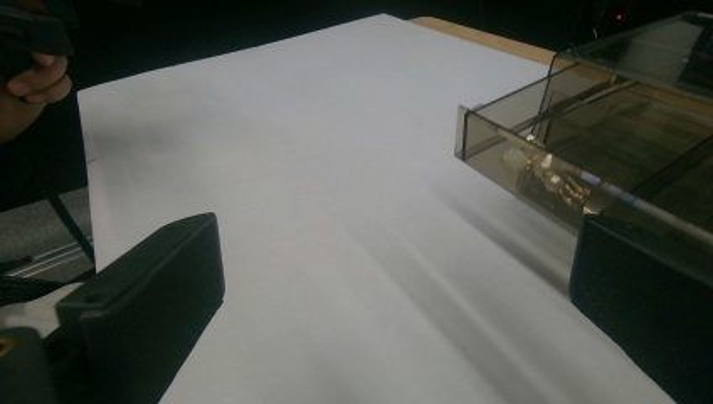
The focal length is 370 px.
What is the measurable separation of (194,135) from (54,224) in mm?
1509

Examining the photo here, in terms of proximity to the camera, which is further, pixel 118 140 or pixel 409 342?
pixel 118 140

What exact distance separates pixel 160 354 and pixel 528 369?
170 mm

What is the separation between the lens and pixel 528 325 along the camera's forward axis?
192 mm

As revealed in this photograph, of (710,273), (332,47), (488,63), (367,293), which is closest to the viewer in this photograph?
(710,273)

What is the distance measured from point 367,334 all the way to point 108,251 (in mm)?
193

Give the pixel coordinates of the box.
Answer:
[589,143]

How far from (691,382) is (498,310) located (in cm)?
14.1

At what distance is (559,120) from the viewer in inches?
8.28

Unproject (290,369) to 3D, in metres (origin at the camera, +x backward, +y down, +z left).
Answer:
(-0.184, 0.085, 0.033)

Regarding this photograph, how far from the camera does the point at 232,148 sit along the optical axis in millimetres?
350

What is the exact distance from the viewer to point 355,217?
0.869 feet

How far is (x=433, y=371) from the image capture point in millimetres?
179

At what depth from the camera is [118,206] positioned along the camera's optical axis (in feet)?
0.964

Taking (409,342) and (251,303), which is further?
(251,303)

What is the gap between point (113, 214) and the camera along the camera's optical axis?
286 millimetres

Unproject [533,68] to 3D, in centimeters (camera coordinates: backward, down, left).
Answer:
(-44.3, -16.2, -21.7)

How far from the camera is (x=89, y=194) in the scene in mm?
309
